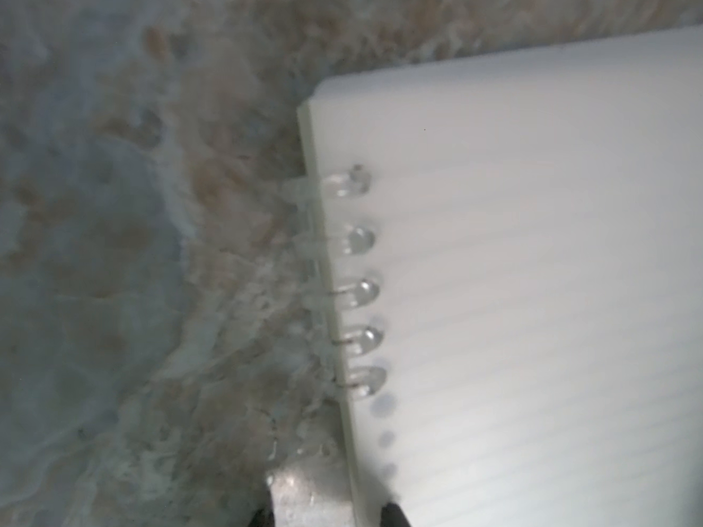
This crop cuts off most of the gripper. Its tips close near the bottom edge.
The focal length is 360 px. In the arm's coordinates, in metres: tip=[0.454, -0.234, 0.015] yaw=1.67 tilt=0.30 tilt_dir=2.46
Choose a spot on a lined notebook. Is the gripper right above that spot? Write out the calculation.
Lined notebook: at (575, 214)
Going straight down, the gripper lands at: (322, 495)
Error right in the image: about 0.059 m
Error up in the image: about 0.072 m
Image right, in the arm's axes = (cos(yaw), sin(yaw)) = (cos(1.67), sin(1.67)) = (-0.099, 0.995)
Image up, in the arm's axes = (-sin(yaw), cos(yaw)) = (-0.995, -0.099)
Move = error right * image right + error up * image up = 0.059 * (-0.099, 0.995) + 0.072 * (-0.995, -0.099) = (-0.077, 0.052) m
New position = tip + move = (0.454, -0.234) + (-0.077, 0.052) = (0.377, -0.182) m
Length of the move = sqrt((-0.077)^2 + 0.052^2) = 0.093 m
Lined up (within 0.02 m)? 0.093 >= 0.02, so no
